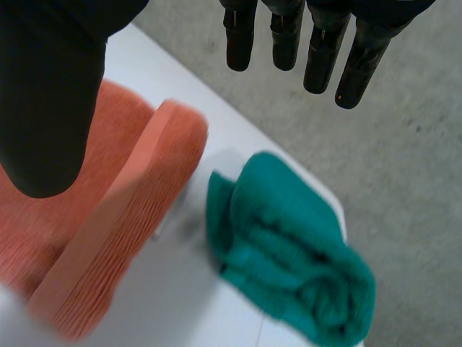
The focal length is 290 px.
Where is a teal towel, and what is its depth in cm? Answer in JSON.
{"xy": [275, 234], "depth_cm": 24.4}
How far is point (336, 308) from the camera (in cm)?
24.7
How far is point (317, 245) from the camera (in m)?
0.235
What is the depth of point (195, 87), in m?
0.582
